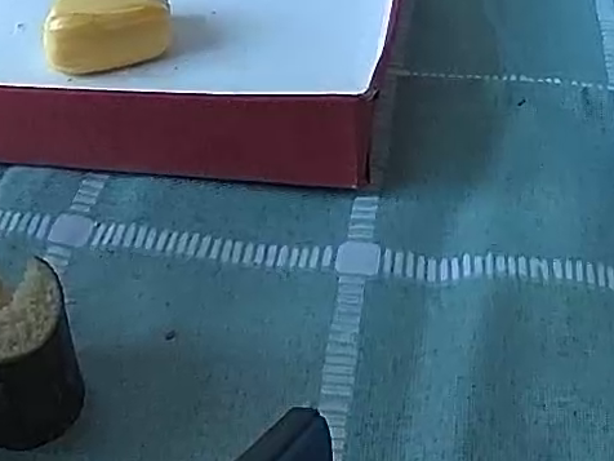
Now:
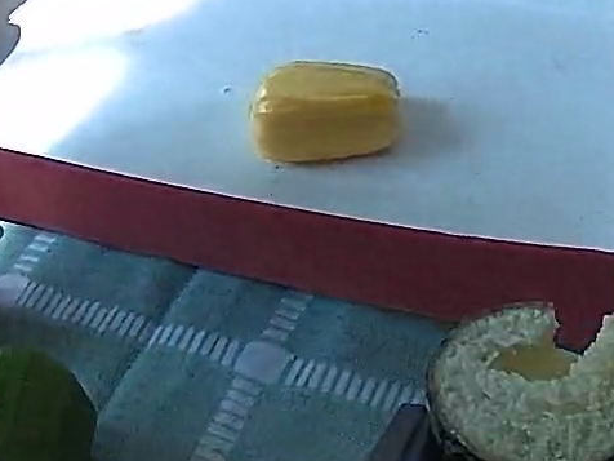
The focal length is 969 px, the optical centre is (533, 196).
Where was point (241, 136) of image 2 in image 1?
[37, 59]
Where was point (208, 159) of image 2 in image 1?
[11, 77]
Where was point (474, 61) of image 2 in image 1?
out of view
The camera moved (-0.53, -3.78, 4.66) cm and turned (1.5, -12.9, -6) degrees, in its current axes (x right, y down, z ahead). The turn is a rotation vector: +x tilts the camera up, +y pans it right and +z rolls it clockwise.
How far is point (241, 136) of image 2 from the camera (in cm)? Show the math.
Same point in image 1: (37, 59)
Lens distortion: too large to triangulate
Depth by eye ≈ 32.1 cm
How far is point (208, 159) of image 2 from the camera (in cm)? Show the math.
Same point in image 1: (11, 77)
Lens distortion: too large to triangulate
Depth by eye ≈ 31.2 cm
